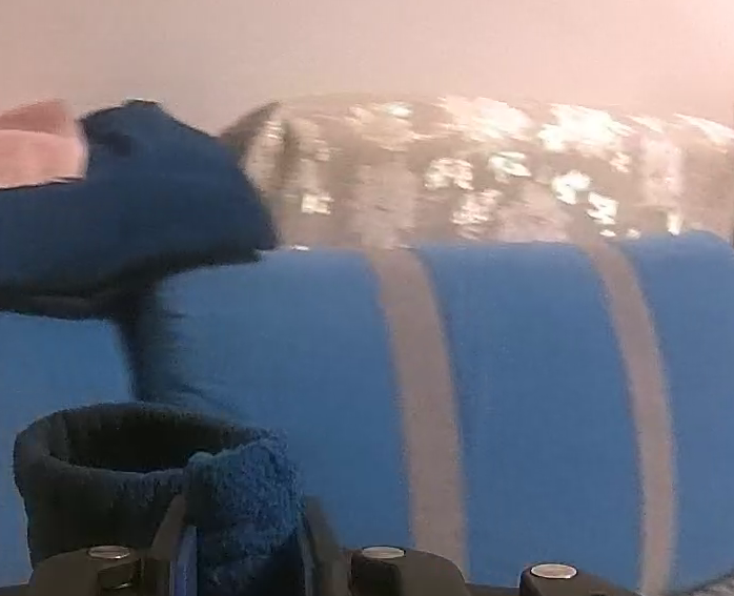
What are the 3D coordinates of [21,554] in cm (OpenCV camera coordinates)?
(-21.8, 16.4, 45.2)

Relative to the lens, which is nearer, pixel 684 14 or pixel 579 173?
pixel 579 173

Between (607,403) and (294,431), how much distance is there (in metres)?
0.277

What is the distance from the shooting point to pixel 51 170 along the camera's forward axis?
0.591 meters

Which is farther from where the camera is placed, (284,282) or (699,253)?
(699,253)

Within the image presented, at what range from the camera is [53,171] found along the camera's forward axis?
58.9 centimetres

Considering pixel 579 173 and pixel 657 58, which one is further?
pixel 657 58

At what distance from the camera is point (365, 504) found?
0.558 metres

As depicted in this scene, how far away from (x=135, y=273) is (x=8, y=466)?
16.7 centimetres

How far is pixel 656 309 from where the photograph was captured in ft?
2.295

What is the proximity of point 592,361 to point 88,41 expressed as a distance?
1.971 feet

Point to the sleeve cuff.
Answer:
(150,478)

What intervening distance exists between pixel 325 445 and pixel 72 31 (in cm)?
53.1

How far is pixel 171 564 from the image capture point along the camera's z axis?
99mm

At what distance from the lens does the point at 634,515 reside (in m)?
0.650

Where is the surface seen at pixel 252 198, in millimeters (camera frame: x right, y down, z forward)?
(-87, -77, 602)

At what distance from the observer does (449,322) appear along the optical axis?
2.030 feet

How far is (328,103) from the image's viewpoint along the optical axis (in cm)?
73.1
